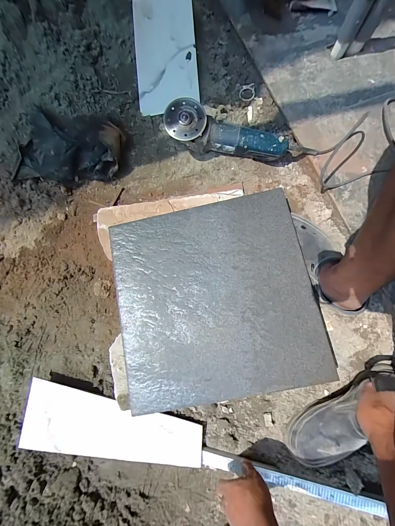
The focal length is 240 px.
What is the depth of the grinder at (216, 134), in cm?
57.2
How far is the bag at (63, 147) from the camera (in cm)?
64.8
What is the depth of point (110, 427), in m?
0.520
